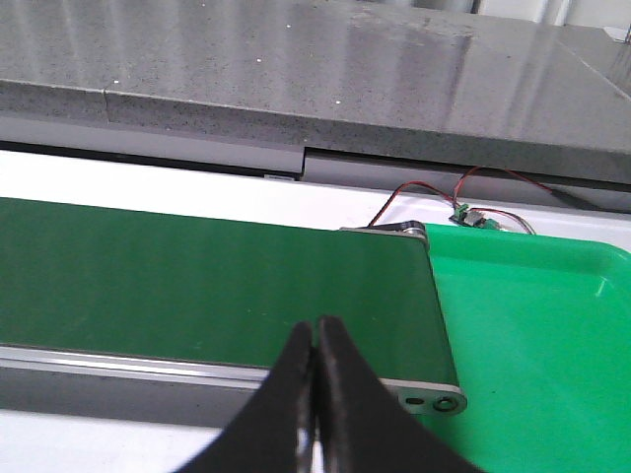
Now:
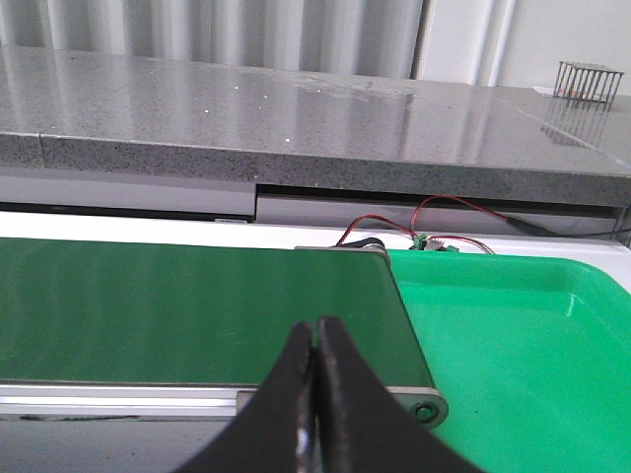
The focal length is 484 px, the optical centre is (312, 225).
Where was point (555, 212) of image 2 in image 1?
[602, 187]
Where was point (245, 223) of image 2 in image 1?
[292, 180]
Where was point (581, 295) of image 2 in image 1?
[612, 279]
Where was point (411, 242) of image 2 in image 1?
[452, 211]
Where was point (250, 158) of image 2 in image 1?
[301, 122]
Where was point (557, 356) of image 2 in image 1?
[578, 342]
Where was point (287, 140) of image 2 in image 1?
[337, 102]
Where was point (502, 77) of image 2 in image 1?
[572, 12]
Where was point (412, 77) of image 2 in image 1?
[474, 10]
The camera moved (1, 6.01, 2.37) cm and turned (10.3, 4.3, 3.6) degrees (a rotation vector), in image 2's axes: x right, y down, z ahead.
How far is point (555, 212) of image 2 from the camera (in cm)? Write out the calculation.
Match in image 1: (602, 187)
Lens distortion: small
With the camera's turn undone = (602, 187) rotated by (-10.3, -4.3, -3.6) degrees = (554, 258)
Shift in y = 258 − 212 = 46 px
Pixels from centre = 258 − 225 = 33 px
Depth = (focal length × move down − pixels from centre × move ahead) / shift = (484 × 6.01 − 33 × 2.37) / 46 = (2908.84 − 78.21) / 46 = 2830.63 / 46 = 61.5 cm
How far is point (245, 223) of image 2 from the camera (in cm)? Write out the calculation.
Match in image 1: (292, 180)
Lens distortion: small
With the camera's turn undone = (292, 180) rotated by (-10.3, -4.3, -3.6) degrees = (255, 270)
Shift in y = 270 − 223 = 47 px
Pixels from centre = 270 − 225 = 45 px
Depth = (focal length × move down − pixels from centre × move ahead) / shift = (484 × 6.01 − 45 × 2.37) / 47 = (2908.84 − 106.65) / 47 = 2802.19 / 47 = 59.6 cm
